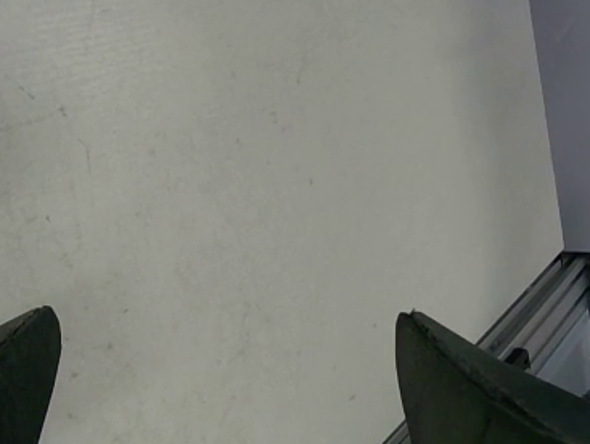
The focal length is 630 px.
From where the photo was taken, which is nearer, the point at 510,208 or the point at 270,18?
the point at 270,18

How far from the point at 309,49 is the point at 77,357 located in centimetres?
25.7

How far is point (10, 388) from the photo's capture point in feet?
0.374

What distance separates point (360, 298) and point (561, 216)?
0.455 m

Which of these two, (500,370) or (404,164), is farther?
(404,164)

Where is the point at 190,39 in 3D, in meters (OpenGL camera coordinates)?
(-0.060, 0.104, -0.364)

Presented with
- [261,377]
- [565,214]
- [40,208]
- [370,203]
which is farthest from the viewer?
[565,214]

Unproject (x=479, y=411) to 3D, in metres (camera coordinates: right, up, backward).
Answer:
(0.028, -0.029, -0.097)

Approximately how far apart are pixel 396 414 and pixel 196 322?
0.227 m

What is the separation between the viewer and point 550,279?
769mm

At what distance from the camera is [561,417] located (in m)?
0.086

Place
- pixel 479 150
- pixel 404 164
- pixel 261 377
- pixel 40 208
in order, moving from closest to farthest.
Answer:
pixel 40 208 → pixel 261 377 → pixel 404 164 → pixel 479 150

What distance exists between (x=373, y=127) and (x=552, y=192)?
1.164ft

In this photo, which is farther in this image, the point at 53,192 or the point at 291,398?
the point at 291,398

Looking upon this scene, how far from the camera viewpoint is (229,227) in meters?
0.385

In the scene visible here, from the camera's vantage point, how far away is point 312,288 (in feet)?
1.449

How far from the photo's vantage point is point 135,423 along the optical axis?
0.334 m

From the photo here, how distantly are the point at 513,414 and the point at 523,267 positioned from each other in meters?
0.647

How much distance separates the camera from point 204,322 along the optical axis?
0.370 meters

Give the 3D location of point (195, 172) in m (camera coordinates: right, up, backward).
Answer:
(-0.058, 0.028, -0.366)

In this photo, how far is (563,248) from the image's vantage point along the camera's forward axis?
0.842 m

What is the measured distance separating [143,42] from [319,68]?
0.145 metres

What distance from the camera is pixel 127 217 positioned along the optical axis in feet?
1.089
